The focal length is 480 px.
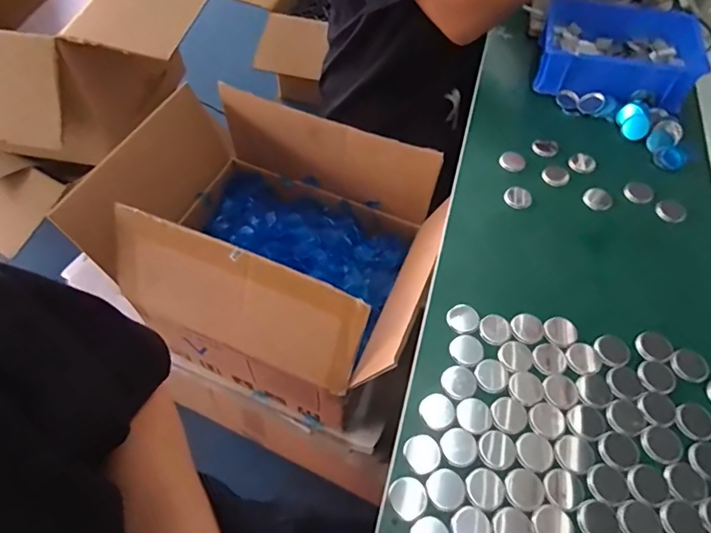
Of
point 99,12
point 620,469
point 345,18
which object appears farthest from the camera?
point 99,12

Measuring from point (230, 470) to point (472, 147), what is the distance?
2.278 feet

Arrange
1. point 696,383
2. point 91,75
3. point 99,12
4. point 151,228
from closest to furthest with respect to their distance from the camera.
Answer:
point 696,383, point 151,228, point 91,75, point 99,12

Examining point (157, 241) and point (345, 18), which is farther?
point (345, 18)

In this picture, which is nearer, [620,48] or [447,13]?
[447,13]

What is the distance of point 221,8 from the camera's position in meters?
1.523

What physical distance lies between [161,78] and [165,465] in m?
1.201

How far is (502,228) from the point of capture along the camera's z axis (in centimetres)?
53.8

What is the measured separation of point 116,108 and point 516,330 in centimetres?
121.0

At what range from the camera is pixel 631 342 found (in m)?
0.461

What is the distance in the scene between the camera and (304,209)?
34.36 inches

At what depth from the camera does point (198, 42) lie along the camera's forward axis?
5.343ft

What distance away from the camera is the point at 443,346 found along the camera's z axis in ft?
1.495

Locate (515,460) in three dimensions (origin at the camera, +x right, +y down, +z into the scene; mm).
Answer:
(132, 160, 396)

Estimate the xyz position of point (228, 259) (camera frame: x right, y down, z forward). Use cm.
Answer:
(-16.1, -0.9, 59.9)

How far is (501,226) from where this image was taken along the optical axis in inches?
21.22

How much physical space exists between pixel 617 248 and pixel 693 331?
0.354ft

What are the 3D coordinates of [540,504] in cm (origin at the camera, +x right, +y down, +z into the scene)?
(14.5, 18.8, 37.9)

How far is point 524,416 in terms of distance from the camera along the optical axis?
418 millimetres

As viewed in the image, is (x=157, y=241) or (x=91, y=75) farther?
(x=91, y=75)

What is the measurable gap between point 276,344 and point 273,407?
0.762ft

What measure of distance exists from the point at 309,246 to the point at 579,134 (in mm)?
420

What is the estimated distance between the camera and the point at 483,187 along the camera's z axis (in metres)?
0.565
